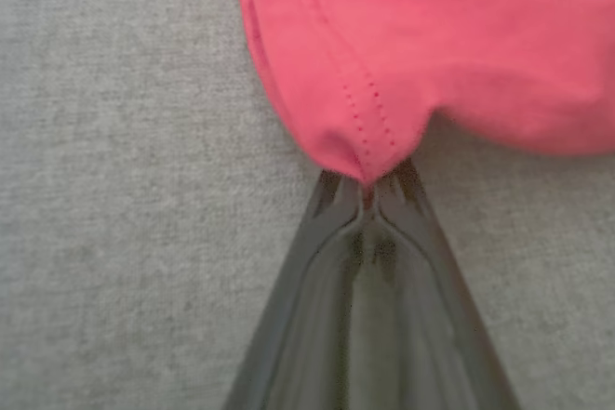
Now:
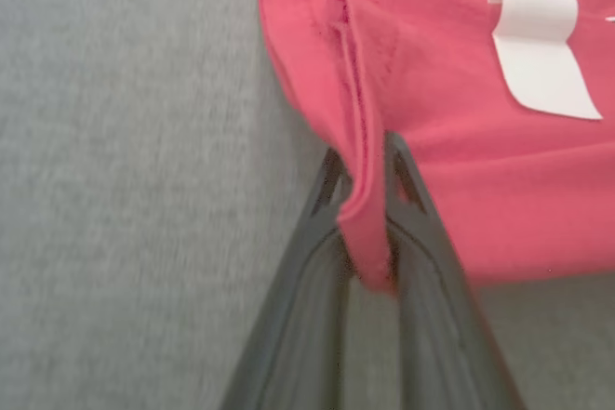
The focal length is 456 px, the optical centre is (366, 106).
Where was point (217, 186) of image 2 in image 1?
[67, 215]
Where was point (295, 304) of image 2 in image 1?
on the gripper
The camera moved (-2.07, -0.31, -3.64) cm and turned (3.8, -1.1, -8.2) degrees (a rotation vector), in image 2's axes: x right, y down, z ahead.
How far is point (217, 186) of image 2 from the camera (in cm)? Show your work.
Match in image 1: (67, 215)
Lens distortion: too large to triangulate
Depth: about 12.9 cm
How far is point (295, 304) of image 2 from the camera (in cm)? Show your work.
Match in image 1: it moves with the camera, so can't triangulate
Depth: about 6.3 cm
